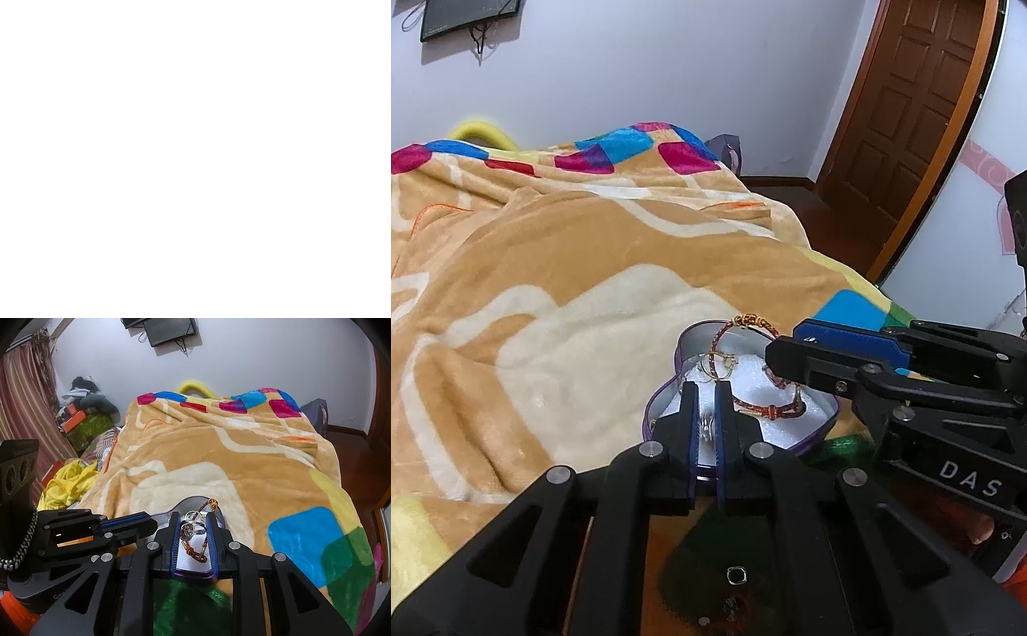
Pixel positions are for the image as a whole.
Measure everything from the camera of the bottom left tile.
I'm trying to figure out how much farther back the point at <258, 384> is than the bed at <244, 469>. Any idea? Answer: Roughly 758 millimetres.
Along the viewing direction, how far away is the point at <179, 579>? Answer: The camera is 126 millimetres from the point at <179, 579>.
Quick one: depth of the point at <110, 409>? Answer: Approximately 1374 millimetres.
Let me know the depth of the point at <81, 547>. Answer: Roughly 77 millimetres.
